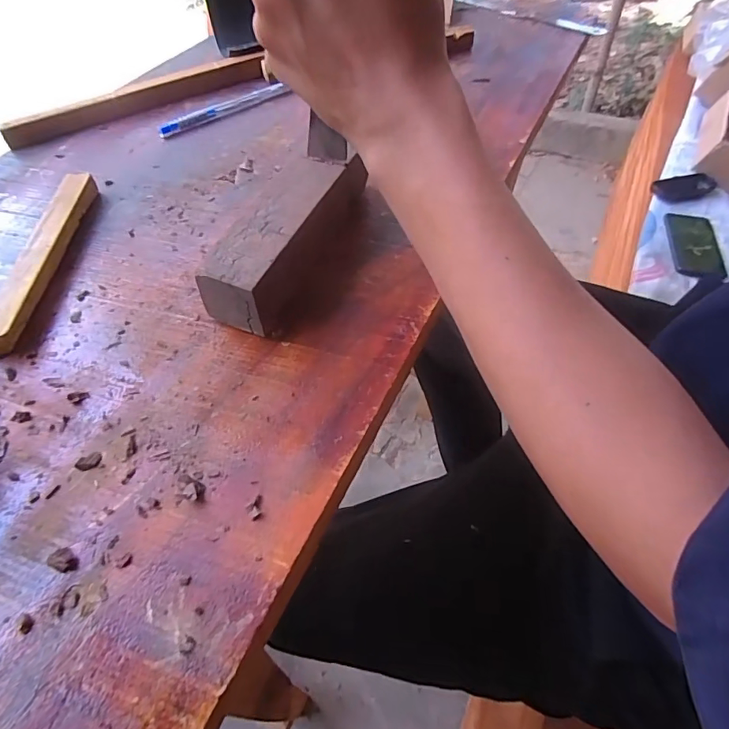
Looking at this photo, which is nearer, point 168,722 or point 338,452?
point 168,722

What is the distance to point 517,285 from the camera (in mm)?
202

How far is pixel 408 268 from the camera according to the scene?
0.282m

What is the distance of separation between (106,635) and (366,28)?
261mm

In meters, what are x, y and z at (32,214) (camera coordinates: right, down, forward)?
(-0.246, -0.111, 0.319)

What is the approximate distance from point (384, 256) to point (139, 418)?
0.554 ft

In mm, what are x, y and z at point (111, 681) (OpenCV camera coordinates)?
(-89, 110, 159)

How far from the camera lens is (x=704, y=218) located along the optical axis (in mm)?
937

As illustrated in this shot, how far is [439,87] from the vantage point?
204 mm

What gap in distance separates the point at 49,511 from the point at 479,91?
0.458 metres

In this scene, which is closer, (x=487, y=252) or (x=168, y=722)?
(x=168, y=722)

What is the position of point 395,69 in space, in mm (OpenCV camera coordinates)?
(13, -129, 197)

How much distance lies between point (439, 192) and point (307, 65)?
88 millimetres

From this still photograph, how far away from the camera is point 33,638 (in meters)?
0.166

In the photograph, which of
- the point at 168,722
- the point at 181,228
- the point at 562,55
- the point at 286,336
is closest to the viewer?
the point at 168,722

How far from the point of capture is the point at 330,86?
0.697ft

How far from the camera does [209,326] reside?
253mm

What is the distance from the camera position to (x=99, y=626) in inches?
6.63

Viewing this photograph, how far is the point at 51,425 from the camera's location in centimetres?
21.6

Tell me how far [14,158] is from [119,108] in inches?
3.93

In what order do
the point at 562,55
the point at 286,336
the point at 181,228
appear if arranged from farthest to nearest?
the point at 562,55, the point at 181,228, the point at 286,336

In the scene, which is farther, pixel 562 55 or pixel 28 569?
pixel 562 55

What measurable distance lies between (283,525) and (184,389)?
0.088 m
